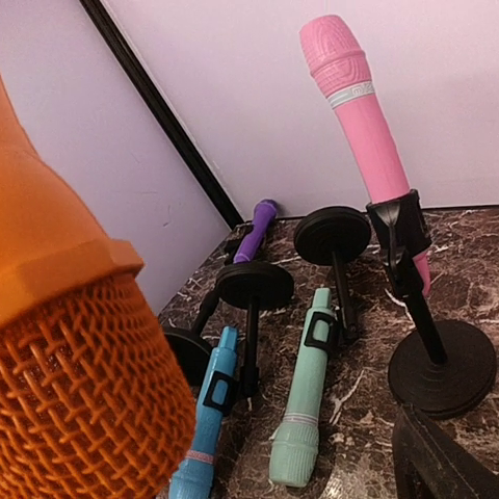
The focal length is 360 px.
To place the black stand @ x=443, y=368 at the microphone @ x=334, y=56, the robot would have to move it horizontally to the left in the image.
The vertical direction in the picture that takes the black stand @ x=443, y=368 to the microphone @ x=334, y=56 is up.
